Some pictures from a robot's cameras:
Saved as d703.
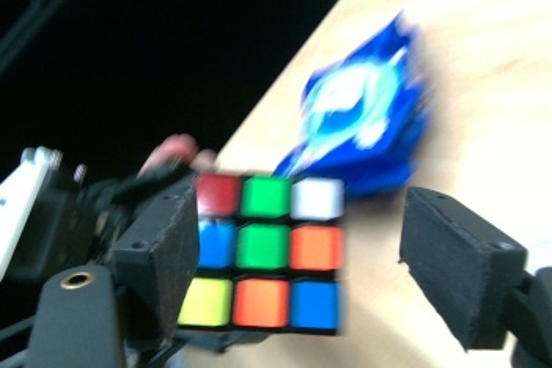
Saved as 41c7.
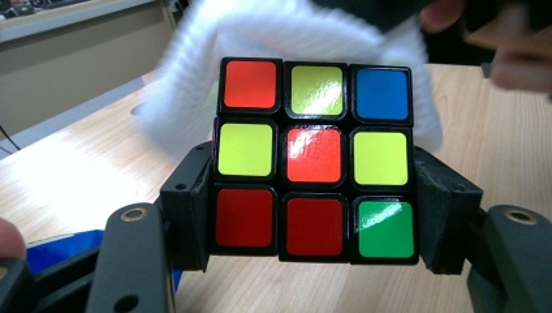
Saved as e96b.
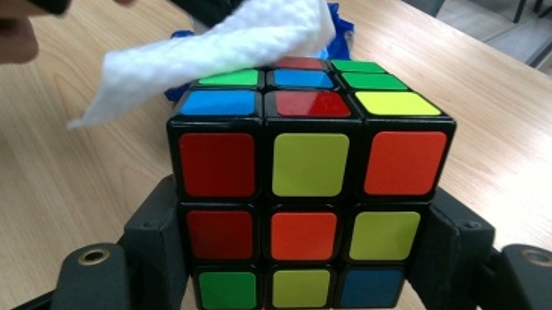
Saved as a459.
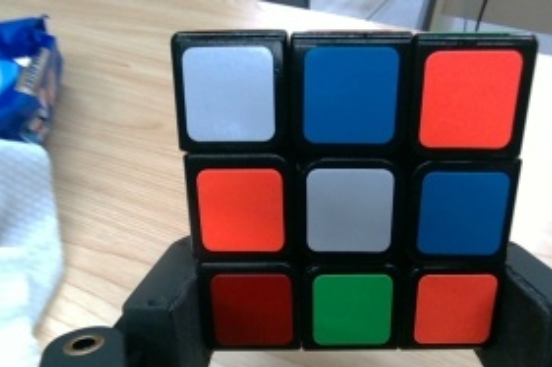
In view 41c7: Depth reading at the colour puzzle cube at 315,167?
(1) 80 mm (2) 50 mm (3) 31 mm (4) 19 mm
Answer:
(1)
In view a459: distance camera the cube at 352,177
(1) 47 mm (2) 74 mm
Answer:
(2)
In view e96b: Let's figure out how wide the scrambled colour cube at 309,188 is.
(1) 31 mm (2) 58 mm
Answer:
(2)
